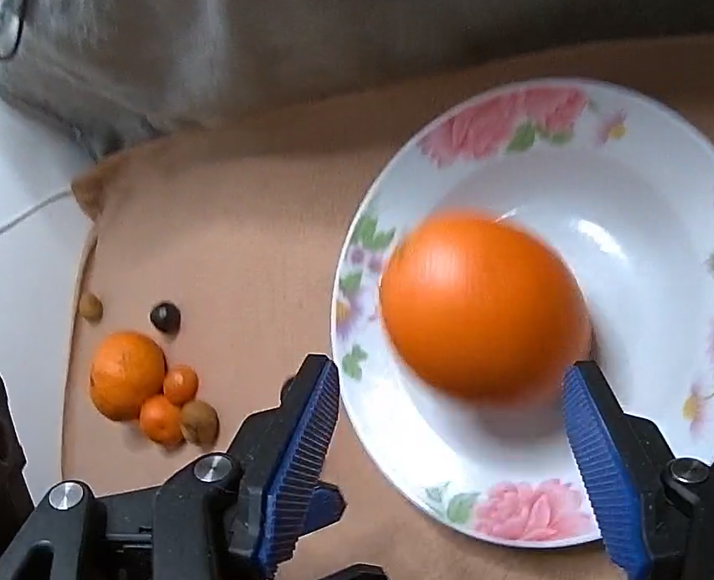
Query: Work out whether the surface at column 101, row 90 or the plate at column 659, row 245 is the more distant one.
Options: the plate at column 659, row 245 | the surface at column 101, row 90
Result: the surface at column 101, row 90
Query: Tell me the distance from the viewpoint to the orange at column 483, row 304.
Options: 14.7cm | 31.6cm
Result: 14.7cm
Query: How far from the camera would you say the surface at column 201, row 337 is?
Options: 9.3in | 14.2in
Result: 14.2in
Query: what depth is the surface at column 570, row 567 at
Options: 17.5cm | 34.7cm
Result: 17.5cm
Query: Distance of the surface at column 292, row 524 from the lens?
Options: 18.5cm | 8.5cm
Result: 8.5cm
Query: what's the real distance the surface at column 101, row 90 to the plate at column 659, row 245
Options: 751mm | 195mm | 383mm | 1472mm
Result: 383mm
